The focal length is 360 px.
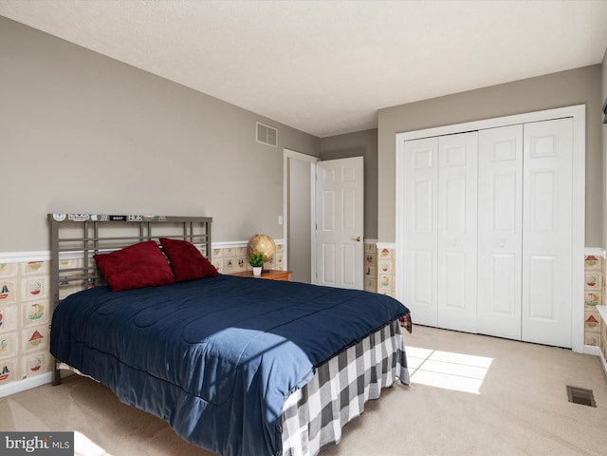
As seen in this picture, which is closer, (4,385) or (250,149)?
(4,385)

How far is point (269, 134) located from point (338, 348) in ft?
11.4

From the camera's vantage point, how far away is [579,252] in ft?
10.5

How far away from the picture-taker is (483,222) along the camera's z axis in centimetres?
370

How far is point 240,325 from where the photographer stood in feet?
5.62

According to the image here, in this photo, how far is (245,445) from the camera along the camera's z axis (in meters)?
1.37

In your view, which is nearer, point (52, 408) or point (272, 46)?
point (52, 408)

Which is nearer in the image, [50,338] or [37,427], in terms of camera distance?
[37,427]

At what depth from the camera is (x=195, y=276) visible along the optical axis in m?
3.09

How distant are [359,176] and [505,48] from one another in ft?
8.21

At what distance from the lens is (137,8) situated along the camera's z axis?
2309mm

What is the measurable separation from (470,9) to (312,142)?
3258 mm

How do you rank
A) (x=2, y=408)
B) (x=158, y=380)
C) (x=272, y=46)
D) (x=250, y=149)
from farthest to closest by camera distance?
1. (x=250, y=149)
2. (x=272, y=46)
3. (x=2, y=408)
4. (x=158, y=380)

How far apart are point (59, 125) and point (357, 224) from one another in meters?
3.66

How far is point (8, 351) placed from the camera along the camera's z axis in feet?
7.90

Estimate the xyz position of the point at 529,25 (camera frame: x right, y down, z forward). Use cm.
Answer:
(160, -143, 252)

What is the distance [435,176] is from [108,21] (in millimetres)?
3303

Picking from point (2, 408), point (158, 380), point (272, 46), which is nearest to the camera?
point (158, 380)

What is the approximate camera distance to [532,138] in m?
3.42

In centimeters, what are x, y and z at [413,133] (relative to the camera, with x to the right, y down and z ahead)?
(126, -108, 407)

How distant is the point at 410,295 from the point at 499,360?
1.26m

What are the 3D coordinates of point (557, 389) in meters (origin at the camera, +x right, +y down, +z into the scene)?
(1.75, 1.12, 2.46)

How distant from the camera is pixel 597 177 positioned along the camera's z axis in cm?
312
